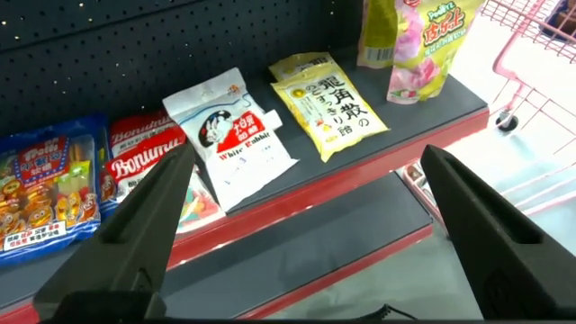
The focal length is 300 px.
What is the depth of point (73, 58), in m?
0.460
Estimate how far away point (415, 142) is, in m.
0.515
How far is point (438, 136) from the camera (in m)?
0.531
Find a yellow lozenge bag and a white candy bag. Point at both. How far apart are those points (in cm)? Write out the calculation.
Yellow lozenge bag: at (337, 118), depth ≈ 50.4 cm
White candy bag: at (214, 111), depth ≈ 49.1 cm
Difference across the image ≈ 20.5 cm
Depth difference = 50.4 − 49.1 = 1.3 cm
Distance = √(difference across the image² + depth difference²) = √(20.5² + 1.3²) = 20.5 cm
